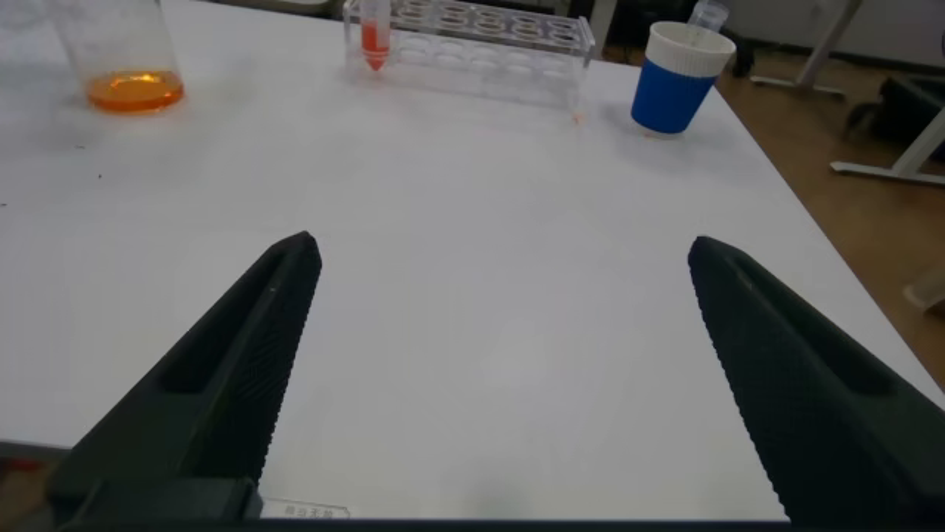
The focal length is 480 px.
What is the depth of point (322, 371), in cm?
25.4
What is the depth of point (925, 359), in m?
1.32
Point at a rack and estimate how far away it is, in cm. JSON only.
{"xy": [488, 27], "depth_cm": 48.0}
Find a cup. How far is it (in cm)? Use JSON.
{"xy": [678, 74], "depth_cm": 43.6}
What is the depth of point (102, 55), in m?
0.37
